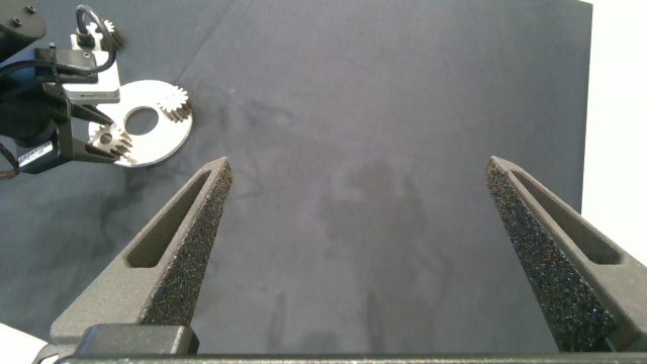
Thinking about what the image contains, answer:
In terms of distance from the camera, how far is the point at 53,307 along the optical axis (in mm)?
376

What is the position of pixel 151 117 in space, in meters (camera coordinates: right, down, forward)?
(-0.255, -0.094, 0.471)

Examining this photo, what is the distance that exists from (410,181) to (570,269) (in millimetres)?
377

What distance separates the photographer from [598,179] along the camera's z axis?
0.46m

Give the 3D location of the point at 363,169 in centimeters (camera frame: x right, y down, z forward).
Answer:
(4.9, -1.9, 45.5)

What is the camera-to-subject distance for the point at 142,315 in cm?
6.6

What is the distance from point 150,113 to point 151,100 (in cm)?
1.9

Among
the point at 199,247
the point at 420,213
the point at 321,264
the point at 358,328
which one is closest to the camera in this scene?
the point at 199,247

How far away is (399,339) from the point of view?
1.240 feet

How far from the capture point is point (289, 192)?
1.439ft

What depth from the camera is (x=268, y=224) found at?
42.2cm

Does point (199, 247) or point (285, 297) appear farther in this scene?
point (285, 297)

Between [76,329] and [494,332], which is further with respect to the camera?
[494,332]

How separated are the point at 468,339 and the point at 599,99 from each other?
431mm

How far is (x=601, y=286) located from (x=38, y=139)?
41.8cm

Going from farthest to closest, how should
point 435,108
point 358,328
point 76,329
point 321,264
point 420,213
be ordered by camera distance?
point 435,108
point 420,213
point 321,264
point 358,328
point 76,329

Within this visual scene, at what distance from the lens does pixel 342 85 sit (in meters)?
0.51

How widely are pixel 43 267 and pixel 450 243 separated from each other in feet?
1.65

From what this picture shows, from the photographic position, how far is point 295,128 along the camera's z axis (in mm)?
475

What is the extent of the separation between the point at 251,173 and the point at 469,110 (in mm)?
338

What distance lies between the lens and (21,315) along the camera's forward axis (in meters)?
0.37

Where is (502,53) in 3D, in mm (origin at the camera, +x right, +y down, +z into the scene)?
(291, -216, 542)
